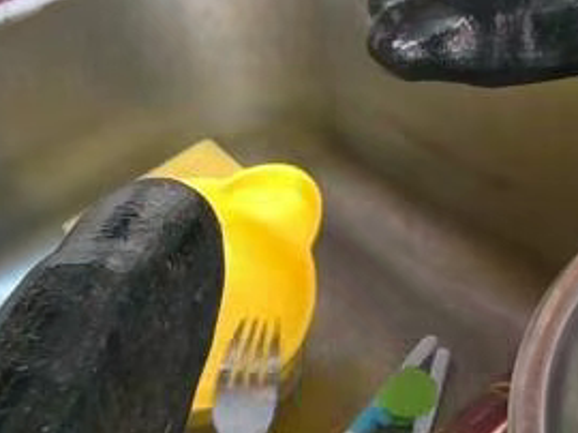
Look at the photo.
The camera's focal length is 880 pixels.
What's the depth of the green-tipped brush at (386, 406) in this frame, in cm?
37.1 centimetres
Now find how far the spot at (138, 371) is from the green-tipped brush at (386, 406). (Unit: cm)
30.4 centimetres
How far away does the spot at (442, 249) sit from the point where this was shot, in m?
0.429 metres
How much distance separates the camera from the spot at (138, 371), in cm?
7.9 centimetres
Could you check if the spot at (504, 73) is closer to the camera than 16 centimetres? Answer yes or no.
no
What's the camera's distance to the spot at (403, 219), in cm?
44.8 centimetres
